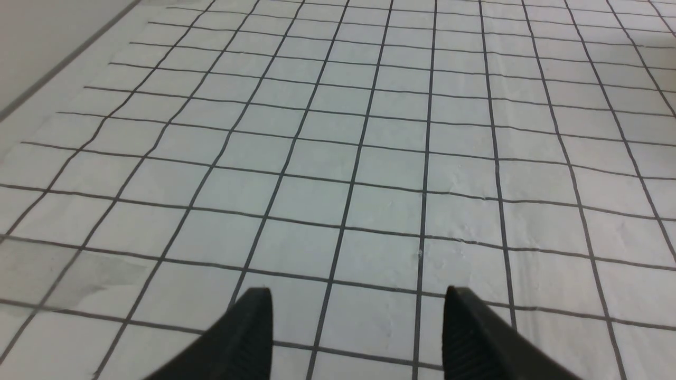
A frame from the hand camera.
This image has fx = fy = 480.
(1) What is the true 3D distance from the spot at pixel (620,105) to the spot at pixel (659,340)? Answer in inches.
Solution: around 9.0 inches
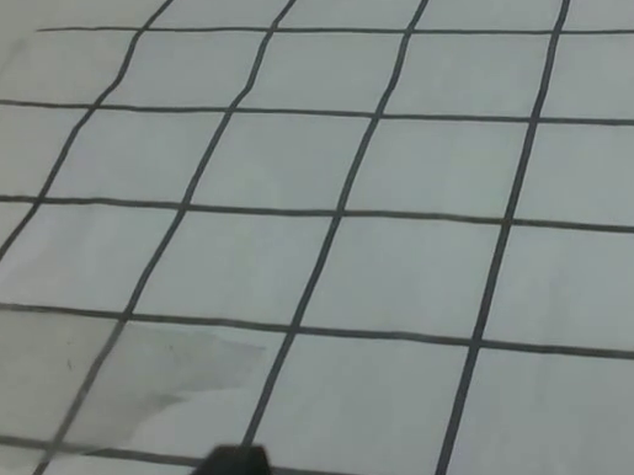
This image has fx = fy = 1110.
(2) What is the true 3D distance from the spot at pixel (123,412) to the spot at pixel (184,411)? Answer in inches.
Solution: around 0.6 inches
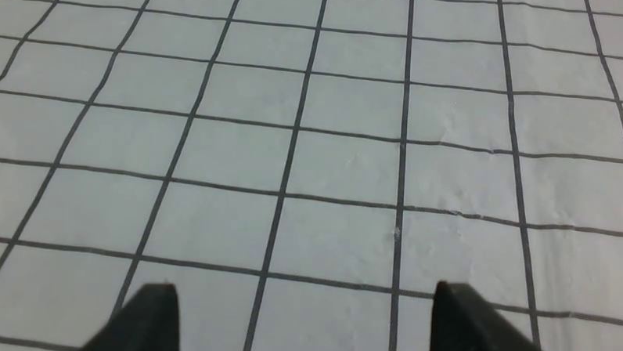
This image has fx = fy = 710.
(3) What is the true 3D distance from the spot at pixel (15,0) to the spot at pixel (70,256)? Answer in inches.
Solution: around 7.6 inches
